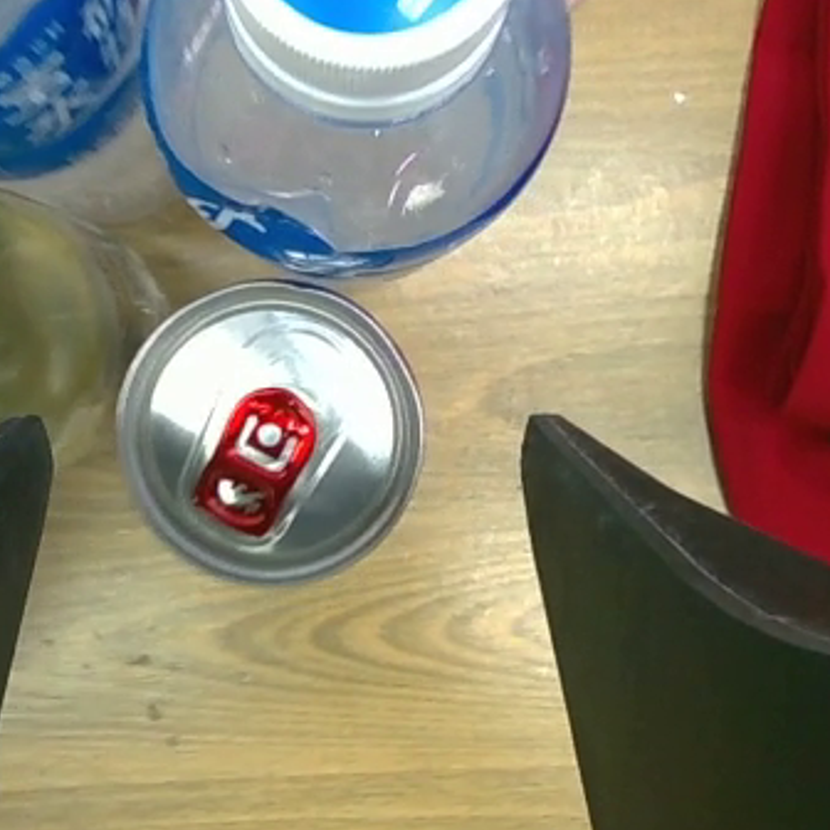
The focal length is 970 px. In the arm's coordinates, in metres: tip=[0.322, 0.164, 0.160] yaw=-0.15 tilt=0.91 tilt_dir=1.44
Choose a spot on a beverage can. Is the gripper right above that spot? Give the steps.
Beverage can: pixel (272, 406)
Going straight down, the gripper lands at: (286, 435)
Offset right in the image ~ -0.002 m
Offset up in the image ~ 0.005 m
Image right, in the arm's axes = (cos(yaw), sin(yaw)) = (cos(-0.15), sin(-0.15)) = (0.989, -0.149)
Image up, in the arm's axes = (-sin(yaw), cos(yaw)) = (0.149, 0.989)
Move = offset right * image right + offset up * image up = -0.002 * (0.989, -0.149) + 0.005 * (0.149, 0.989) = (-0.001, 0.005) m
Goal = tip + move = (0.322, 0.164) + (-0.001, 0.005) = (0.321, 0.169) m
Distance to move = sqrt((-0.001)**2 + 0.005**2) = 0.005 m
Lined up (within 0.02 m)? 0.005 < 0.02, so yes
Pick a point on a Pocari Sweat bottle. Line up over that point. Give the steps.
Pocari Sweat bottle: pixel (359, 43)
Going straight down, the gripper lands at: (286, 435)
Offset right in the image ~ 0.013 m
Offset up in the image ~ 0.042 m
Image right, in the arm's axes = (cos(yaw), sin(yaw)) = (cos(-0.15), sin(-0.15)) = (0.989, -0.149)
Image up, in the arm's axes = (-sin(yaw), cos(yaw)) = (0.149, 0.989)
Move = offset right * image right + offset up * image up = 0.013 * (0.989, -0.149) + 0.042 * (0.149, 0.989) = (0.019, 0.040) m
Goal = tip + move = (0.322, 0.164) + (0.019, 0.040) = (0.341, 0.204) m
Distance to move = sqrt(0.019**2 + 0.040**2) = 0.044 m
Lined up already (within 0.02 m)? 0.044 >= 0.02, so no
